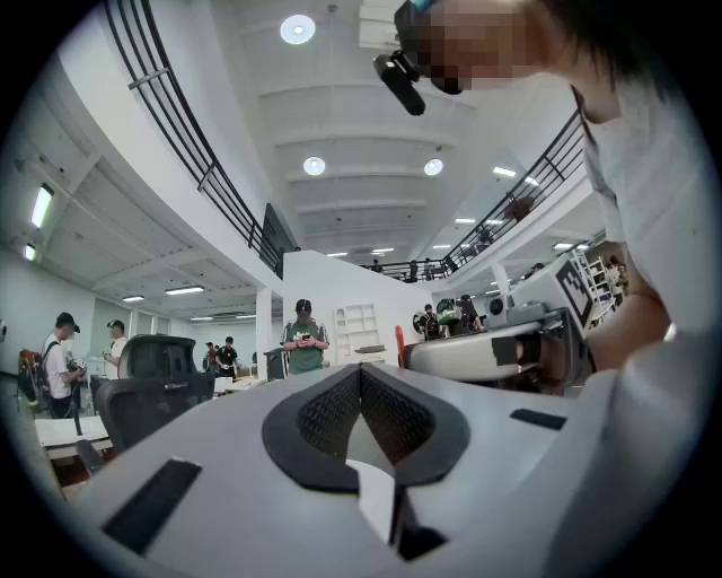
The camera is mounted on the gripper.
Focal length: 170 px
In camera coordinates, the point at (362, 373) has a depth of 99mm.
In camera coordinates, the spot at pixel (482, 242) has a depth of 4726mm.
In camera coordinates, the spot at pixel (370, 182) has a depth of 4604mm.
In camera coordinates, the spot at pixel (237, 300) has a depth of 4300mm.
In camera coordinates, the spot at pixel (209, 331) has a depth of 4404mm.
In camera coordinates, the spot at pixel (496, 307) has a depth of 147mm.
